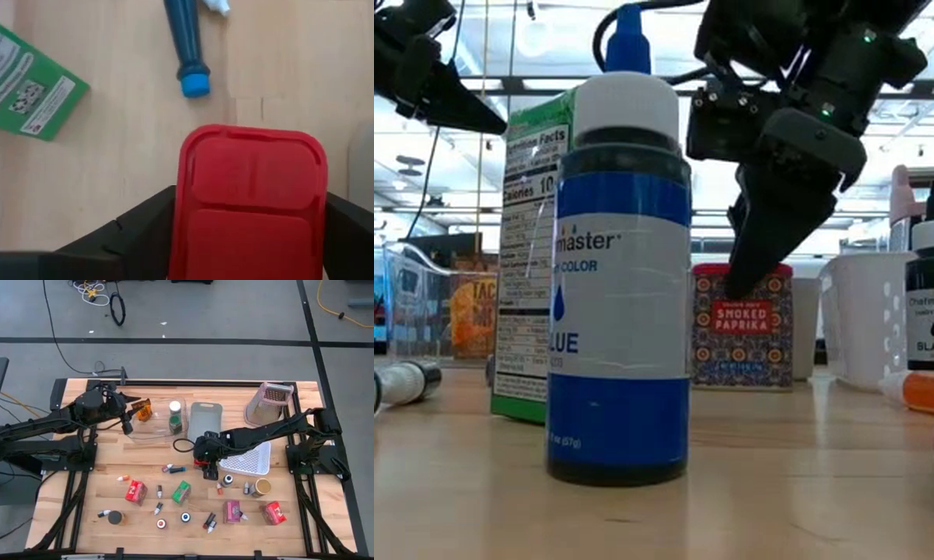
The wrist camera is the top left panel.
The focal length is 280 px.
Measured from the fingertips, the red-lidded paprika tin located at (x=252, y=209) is 2.2 cm away.
